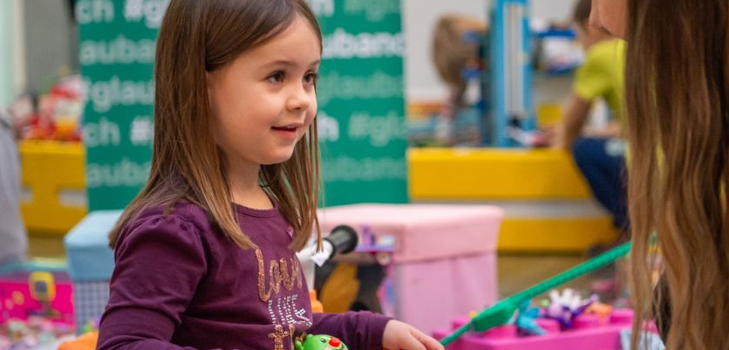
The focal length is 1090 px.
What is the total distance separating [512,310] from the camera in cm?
215

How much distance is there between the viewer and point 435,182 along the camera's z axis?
4.54 metres

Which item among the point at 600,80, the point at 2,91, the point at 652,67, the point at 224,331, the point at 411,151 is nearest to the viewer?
the point at 652,67

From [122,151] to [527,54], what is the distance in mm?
1926

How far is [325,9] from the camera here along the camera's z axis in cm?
309

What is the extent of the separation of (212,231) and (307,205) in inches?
9.9

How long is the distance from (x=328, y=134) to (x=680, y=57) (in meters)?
2.03

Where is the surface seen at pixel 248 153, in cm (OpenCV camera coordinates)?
(-15, -3, 145)

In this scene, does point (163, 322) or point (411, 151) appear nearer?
point (163, 322)

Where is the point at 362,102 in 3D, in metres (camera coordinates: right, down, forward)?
(-0.01, -0.21, 3.13)

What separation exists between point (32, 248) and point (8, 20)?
362 centimetres

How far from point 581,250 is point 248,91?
3133 millimetres

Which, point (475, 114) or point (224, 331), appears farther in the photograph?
point (475, 114)

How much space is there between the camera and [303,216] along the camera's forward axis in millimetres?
1589

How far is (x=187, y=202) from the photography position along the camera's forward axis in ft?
4.58

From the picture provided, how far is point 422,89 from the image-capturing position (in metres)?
7.21

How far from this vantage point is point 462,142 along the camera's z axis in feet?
15.9

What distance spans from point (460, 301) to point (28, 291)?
1.26 metres

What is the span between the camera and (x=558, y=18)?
6.85 meters

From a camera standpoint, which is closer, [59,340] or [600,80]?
[59,340]

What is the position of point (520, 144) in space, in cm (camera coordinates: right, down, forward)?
(65, -13, 454)

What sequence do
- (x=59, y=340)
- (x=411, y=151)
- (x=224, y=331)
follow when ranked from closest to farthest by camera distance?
(x=224, y=331), (x=59, y=340), (x=411, y=151)

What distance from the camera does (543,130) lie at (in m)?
4.85
